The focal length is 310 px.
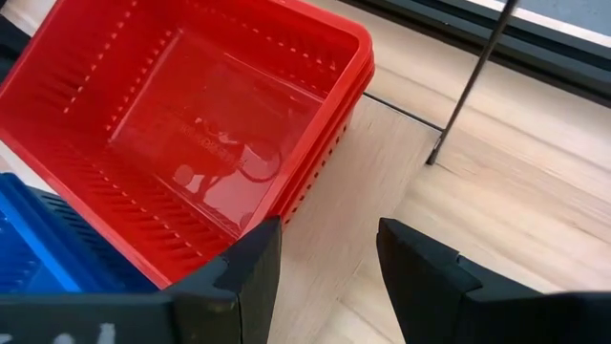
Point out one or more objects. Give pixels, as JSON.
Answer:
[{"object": "rail", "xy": [468, 86]}]

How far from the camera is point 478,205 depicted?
193 millimetres

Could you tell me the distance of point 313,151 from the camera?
0.117 meters

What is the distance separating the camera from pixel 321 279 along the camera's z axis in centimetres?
17.0

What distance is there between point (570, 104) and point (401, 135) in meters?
0.115

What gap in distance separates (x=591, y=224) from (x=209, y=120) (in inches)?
9.19

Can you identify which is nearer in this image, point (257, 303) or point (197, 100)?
point (257, 303)

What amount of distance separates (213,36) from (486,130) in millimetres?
186

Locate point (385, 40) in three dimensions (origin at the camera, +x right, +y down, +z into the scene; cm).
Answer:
(6.4, -10.4, 23.7)

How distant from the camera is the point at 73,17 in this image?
0.547 feet

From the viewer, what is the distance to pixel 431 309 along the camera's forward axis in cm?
7.1

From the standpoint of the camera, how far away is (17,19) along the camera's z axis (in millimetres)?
397

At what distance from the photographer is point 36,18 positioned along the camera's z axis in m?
0.389

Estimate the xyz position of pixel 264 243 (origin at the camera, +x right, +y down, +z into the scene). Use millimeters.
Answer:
(-10, 18, 82)

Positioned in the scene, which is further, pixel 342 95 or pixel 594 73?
pixel 594 73

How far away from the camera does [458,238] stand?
0.193 meters

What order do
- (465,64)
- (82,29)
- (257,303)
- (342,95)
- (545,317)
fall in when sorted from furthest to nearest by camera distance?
(465,64) → (82,29) → (342,95) → (257,303) → (545,317)

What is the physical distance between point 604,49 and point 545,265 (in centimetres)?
13.1
